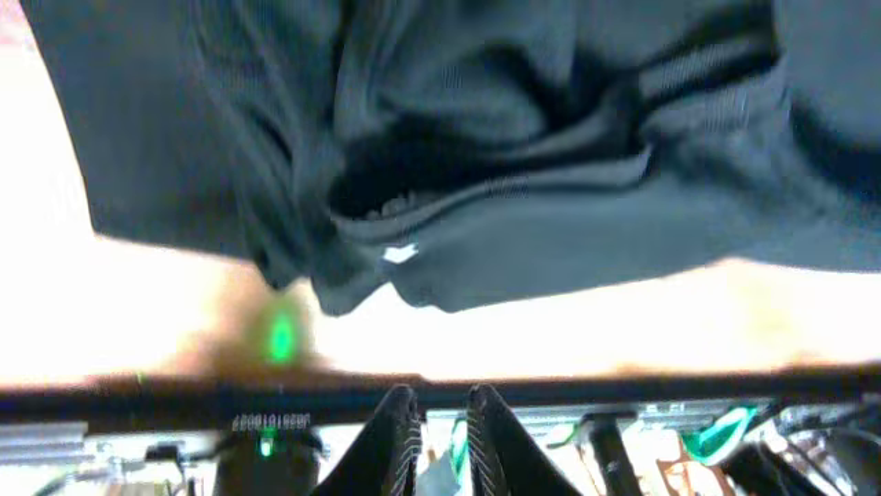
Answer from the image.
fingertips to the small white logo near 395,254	0.066 m
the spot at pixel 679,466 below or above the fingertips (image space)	below
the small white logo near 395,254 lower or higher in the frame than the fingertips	higher
